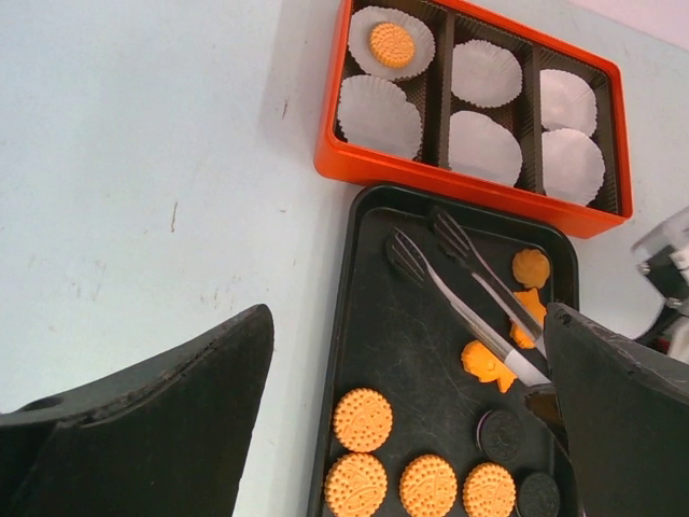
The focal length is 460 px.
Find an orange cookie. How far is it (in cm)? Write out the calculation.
Location: (427, 479)
Opposite edges: (399, 485), (457, 485)
Apparent size = 457 - 399 = 58 px
Real size ≈ 4.8 cm
Distance from the camera = focal length * real size / apparent size = 460 * 4.8 / 58 = 38.1 cm
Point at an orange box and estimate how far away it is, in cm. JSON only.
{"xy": [459, 22], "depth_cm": 48.0}
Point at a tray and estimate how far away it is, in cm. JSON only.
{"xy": [398, 338], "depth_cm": 40.3}
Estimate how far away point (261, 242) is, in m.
0.38
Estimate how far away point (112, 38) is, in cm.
38.1
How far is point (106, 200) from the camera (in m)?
0.35
